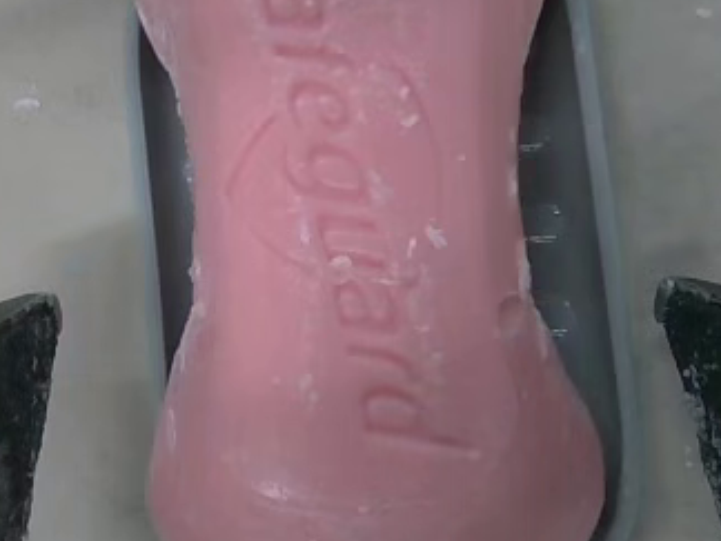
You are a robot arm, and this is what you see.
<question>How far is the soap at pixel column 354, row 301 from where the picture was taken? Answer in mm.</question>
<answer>That's 83 mm.</answer>
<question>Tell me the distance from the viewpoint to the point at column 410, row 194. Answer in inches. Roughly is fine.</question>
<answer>3 in, roughly.</answer>
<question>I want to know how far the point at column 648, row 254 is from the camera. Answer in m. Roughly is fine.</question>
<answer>Looks like 0.11 m.</answer>
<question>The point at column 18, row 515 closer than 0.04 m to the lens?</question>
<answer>no</answer>
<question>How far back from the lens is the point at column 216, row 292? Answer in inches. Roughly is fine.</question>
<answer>It's roughly 3 in from the lens.</answer>
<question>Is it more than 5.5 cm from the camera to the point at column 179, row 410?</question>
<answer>yes</answer>
